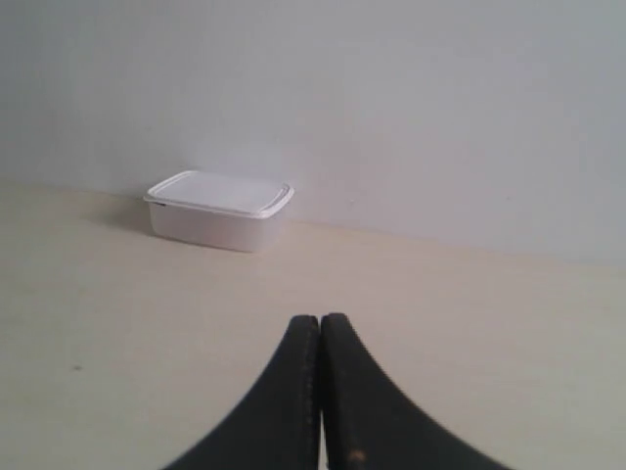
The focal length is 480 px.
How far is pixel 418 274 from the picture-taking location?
61.1 cm

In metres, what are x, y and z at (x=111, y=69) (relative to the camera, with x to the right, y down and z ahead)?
(-0.300, -0.220, 0.732)

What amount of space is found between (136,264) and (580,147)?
1.882 ft

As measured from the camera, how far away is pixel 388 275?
60.5 centimetres

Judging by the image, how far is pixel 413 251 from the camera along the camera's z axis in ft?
2.221

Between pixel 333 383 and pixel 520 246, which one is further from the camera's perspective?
pixel 520 246

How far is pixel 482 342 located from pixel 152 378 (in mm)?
317

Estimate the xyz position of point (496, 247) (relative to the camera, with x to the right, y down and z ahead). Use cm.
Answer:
(26.3, 4.5, 68.9)

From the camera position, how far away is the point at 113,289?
54.4 cm

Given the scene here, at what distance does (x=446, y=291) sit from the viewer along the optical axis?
22.81 inches

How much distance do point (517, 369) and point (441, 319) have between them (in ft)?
0.301

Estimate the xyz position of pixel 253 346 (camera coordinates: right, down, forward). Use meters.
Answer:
(-0.055, 0.125, 0.463)

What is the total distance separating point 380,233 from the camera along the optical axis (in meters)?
0.723

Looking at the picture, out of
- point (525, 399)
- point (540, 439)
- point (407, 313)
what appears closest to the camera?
point (540, 439)

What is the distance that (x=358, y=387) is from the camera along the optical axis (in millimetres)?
83

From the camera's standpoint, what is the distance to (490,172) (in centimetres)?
65.1

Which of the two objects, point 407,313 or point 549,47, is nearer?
point 407,313

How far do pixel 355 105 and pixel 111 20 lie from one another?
37.6cm

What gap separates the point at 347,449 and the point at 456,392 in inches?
15.51

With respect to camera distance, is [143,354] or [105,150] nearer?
[143,354]

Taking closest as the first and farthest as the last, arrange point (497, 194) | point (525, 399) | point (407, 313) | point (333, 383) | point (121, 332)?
point (333, 383) → point (525, 399) → point (121, 332) → point (407, 313) → point (497, 194)

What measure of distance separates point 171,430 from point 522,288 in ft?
1.425

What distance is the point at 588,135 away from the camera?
60.6 centimetres
